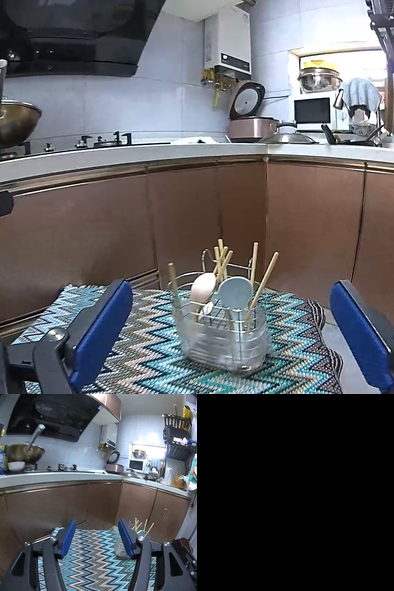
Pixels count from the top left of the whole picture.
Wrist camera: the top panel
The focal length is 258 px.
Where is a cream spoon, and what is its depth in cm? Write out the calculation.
Pixel: (204, 287)
Endpoints: (197, 303), (209, 272)
Span in pixels = √((209 − 197)² + (303 − 272)²) = 33 px
Physical span ≈ 4.8 cm
Distance = focal length × physical span / span in pixels = 258 × 4.8 / 33 = 37.5 cm
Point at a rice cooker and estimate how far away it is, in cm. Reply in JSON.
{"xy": [250, 121], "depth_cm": 147.2}
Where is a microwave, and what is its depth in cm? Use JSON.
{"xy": [312, 112], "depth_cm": 144.8}
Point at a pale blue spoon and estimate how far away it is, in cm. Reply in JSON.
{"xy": [235, 293], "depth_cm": 34.5}
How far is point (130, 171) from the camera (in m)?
0.658
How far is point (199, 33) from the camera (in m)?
1.369
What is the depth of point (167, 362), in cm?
35.6
